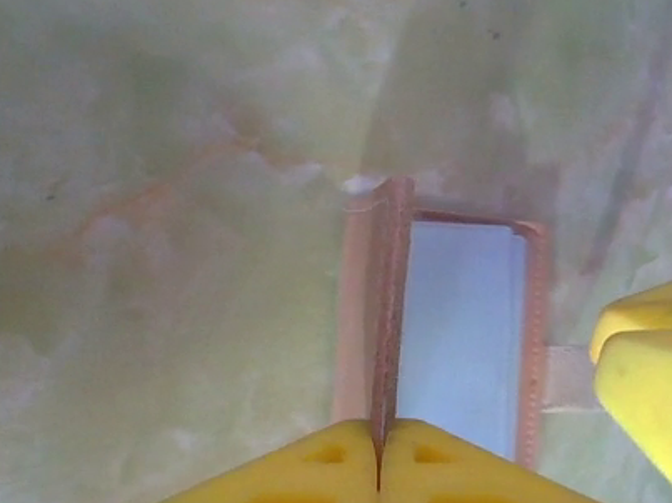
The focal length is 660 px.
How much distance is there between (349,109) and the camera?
0.164 m

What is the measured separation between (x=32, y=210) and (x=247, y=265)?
0.046 meters

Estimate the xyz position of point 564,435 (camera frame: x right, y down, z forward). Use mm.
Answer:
(82, 66, 234)

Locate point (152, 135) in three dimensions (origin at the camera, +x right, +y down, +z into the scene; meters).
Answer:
(-0.037, -0.023, 0.133)

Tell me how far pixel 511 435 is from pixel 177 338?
12.1cm

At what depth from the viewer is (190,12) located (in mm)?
136

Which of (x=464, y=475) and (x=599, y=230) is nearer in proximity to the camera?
(x=464, y=475)

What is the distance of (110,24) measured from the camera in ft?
0.414

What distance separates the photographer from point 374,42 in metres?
0.167

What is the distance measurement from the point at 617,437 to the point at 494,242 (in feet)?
0.378

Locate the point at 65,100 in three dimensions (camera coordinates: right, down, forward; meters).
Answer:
(-0.050, -0.028, 0.122)

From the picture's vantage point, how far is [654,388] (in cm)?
12.9

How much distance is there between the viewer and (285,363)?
15.7 centimetres

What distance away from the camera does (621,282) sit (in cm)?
25.3

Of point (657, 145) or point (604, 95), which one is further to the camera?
point (657, 145)

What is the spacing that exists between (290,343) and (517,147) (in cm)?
10.1

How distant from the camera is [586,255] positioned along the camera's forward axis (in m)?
0.236

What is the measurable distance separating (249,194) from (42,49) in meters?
0.050

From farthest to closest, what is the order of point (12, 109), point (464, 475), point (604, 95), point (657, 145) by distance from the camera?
1. point (657, 145)
2. point (604, 95)
3. point (12, 109)
4. point (464, 475)

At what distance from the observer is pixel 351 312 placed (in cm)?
16.8

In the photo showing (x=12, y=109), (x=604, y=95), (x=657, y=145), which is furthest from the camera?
(x=657, y=145)

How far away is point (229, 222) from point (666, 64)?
0.218 meters

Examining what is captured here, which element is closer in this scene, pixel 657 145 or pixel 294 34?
pixel 294 34
